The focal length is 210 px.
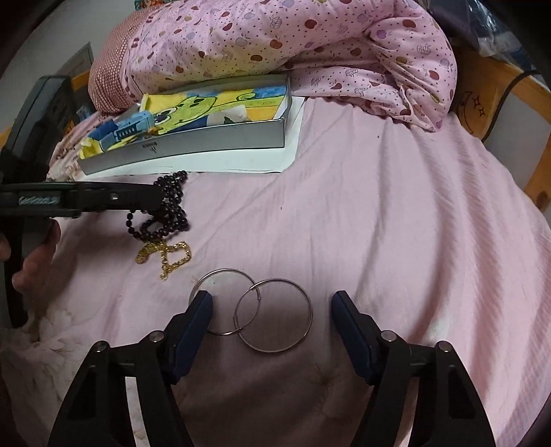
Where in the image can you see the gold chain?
(165, 254)

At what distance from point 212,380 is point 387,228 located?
14.3 cm

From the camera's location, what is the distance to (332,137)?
0.214 metres

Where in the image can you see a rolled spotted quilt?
[292,38]

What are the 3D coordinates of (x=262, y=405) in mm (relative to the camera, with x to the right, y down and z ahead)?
(-5, 82, 81)

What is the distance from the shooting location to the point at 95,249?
0.493ft

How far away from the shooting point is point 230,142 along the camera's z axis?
0.212 metres

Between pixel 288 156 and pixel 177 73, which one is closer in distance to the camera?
pixel 288 156

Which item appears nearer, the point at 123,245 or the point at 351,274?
the point at 351,274

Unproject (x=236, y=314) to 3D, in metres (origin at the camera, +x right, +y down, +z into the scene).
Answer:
(-0.020, 0.042, 0.113)

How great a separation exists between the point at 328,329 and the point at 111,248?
184 mm

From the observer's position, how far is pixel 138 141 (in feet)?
0.664

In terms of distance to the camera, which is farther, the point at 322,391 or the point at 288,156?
the point at 288,156

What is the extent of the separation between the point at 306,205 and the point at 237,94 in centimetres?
32.4

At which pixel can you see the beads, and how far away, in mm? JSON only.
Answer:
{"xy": [169, 213], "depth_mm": 154}

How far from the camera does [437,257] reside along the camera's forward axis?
10.8 cm

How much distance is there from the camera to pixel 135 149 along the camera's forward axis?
0.696 feet

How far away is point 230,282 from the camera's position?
126mm

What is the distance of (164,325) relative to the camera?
11.0 centimetres

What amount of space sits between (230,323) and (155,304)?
0.176 feet
